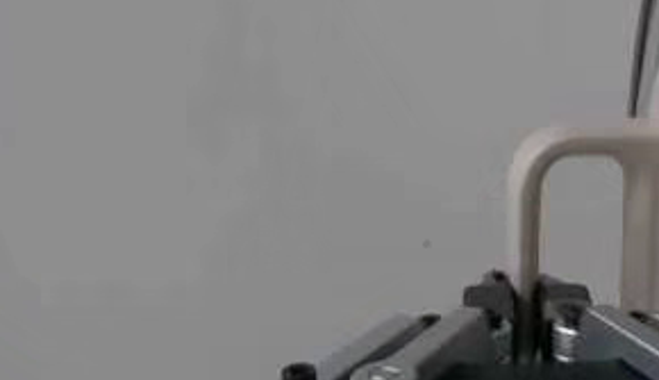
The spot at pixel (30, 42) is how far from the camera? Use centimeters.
The depth is 55.4 cm.
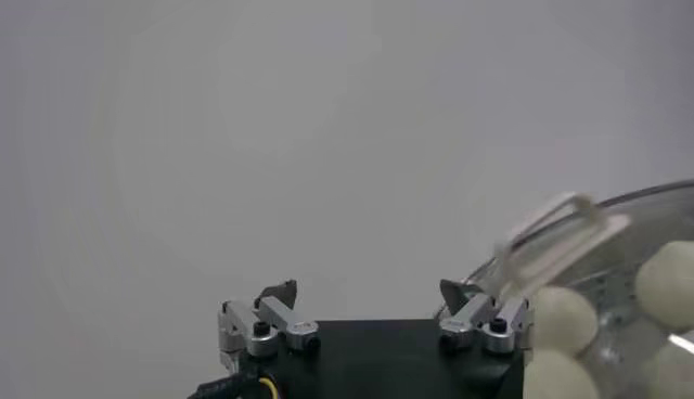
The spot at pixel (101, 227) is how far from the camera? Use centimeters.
The depth is 56.3 cm.
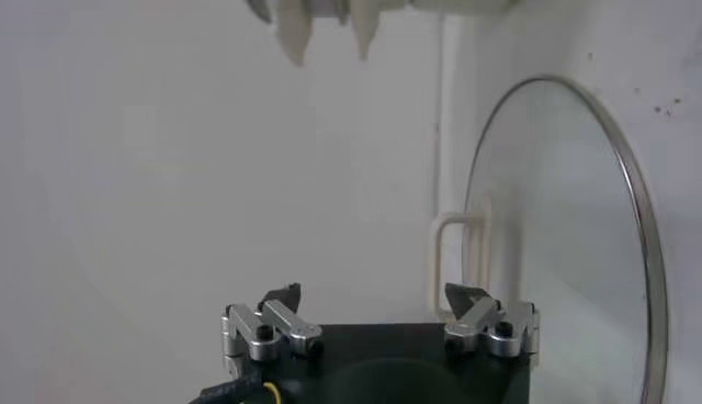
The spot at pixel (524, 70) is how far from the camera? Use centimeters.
The depth is 29.1 cm.
